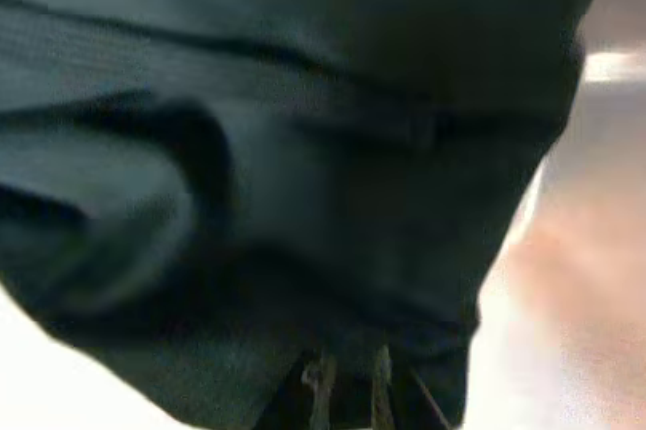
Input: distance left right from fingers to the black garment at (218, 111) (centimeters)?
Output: 4.8 centimeters left
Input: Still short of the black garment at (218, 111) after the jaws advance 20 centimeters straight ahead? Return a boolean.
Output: false
